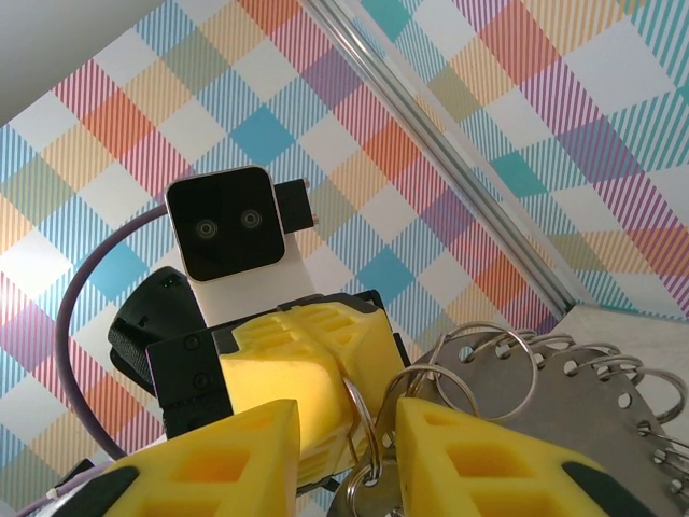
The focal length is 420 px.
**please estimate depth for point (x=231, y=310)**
18.0 centimeters

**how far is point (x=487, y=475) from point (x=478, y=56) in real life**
63.7 centimeters

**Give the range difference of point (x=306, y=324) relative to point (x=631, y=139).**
-36.7 centimeters

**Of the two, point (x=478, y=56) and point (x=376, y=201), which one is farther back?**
point (x=376, y=201)

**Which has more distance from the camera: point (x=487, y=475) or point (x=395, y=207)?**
point (x=395, y=207)

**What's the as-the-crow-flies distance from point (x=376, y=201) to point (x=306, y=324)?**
70.6 centimeters

